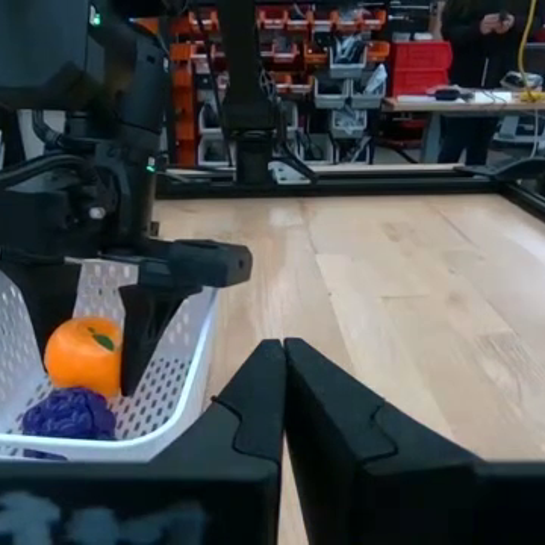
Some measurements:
Operator: Which border of the image, right or left, is nearer to the dark purple lumpy produce?
Robot: left
Operator: Moving the dark purple lumpy produce which way, left or right, would make it less off-centre in the picture?
Robot: right
